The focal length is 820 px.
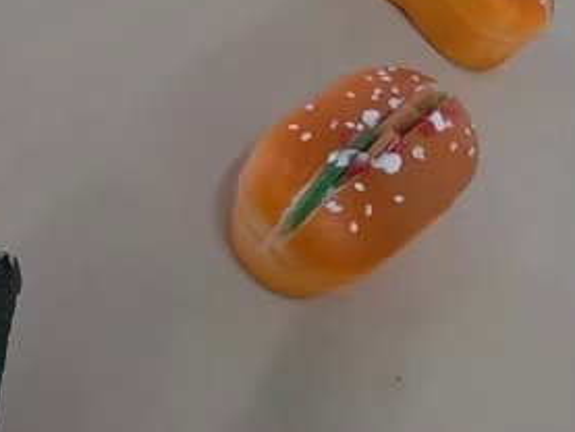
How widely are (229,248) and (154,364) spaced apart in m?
0.038

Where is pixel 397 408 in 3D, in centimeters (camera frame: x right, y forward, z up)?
(2.5, 18.8, -4.3)

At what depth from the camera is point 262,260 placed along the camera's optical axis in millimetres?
188

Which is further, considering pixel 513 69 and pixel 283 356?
pixel 513 69

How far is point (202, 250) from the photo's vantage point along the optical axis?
19.3 centimetres

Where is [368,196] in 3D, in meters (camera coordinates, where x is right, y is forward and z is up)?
(0.018, 0.184, 0.004)

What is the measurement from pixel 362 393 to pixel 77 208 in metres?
0.077

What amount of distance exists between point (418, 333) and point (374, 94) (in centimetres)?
5.9

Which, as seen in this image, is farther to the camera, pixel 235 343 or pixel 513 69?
pixel 513 69

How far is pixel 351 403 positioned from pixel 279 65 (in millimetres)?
105

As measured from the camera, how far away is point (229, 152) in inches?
8.44

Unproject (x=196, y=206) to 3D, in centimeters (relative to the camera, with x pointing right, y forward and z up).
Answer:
(-2.3, 20.0, 0.2)

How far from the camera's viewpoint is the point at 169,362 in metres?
0.172

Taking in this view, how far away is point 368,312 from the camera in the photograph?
0.660 ft

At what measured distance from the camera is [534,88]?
28.8 cm

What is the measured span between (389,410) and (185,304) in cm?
5.2

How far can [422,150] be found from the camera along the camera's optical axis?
19.6 centimetres

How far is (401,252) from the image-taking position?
0.712 ft

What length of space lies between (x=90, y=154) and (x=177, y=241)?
30 mm

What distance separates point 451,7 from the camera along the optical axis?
0.264m
